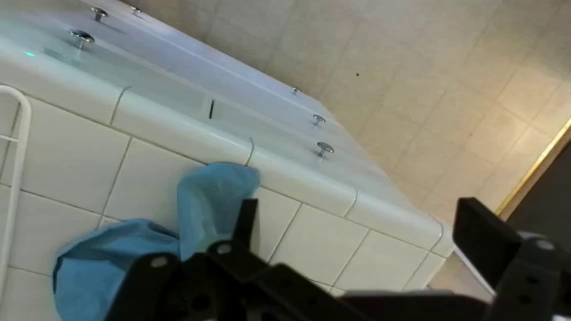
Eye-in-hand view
Q: Give an estimate of the distance between pixel x=453, y=105 and pixel x=317, y=201. [feet]
A: approx. 3.9 ft
Q: Give the depth of pixel x=453, y=105 relative to the camera. [feet]
A: approx. 4.8 ft
Q: Work out how far pixel x=42, y=53 is from the camera's viewpoint. [feet]
A: approx. 1.3 ft
Q: From where this photo was taken, how far away is pixel x=161, y=143? [feet]
A: approx. 1.4 ft
Q: How far apart, point to point, are pixel x=377, y=21 and pixel x=161, y=143? [feet]
A: approx. 3.6 ft
